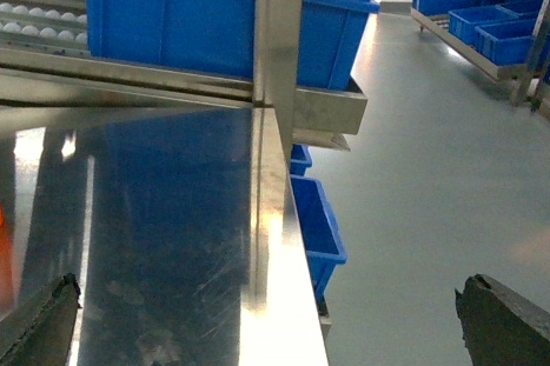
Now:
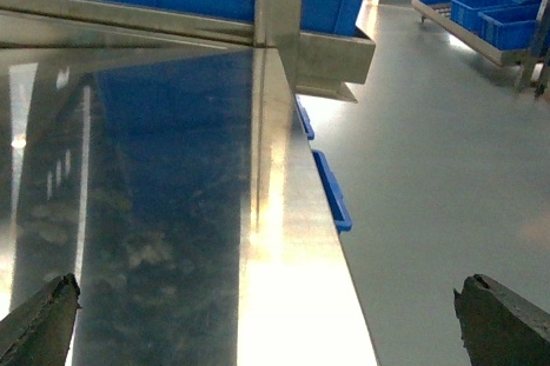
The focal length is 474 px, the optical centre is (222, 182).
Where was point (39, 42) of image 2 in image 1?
[51, 100]
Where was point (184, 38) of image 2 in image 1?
[187, 95]
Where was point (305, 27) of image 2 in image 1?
[301, 83]
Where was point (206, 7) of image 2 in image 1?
[208, 63]
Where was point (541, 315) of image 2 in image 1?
on the gripper
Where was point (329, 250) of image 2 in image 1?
[314, 351]
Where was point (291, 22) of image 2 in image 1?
[287, 85]
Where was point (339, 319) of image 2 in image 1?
out of view
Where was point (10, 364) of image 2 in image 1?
on the gripper
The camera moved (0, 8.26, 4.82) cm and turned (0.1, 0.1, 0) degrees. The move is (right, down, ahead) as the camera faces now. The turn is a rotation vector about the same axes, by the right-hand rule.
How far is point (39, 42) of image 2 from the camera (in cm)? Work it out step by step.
Same point in image 1: (51, 100)
Lens distortion: small
With the camera's turn undone = (51, 100) rotated by (-0.1, -0.1, 0) degrees = (50, 101)
Disparity in y = 101 − 42 = 59 px
Pixels from centre = 101 − 182 = -81 px
Depth = (focal length × move down − pixels from centre × move ahead) / disparity = (474 × 8.26 − (-81) × 4.82) / 59 = (3915.24 − (-390.42)) / 59 = 4305.66 / 59 = 73.0 cm
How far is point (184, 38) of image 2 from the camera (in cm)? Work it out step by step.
Same point in image 1: (187, 95)
Lens distortion: small
With the camera's turn undone = (187, 95) rotated by (-0.1, -0.1, 0) degrees = (186, 96)
Disparity in y = 96 − 38 = 58 px
Pixels from centre = 96 − 182 = -86 px
Depth = (focal length × move down − pixels from centre × move ahead) / disparity = (474 × 8.26 − (-86) × 4.82) / 58 = (3915.24 − (-414.52)) / 58 = 4329.76 / 58 = 74.7 cm
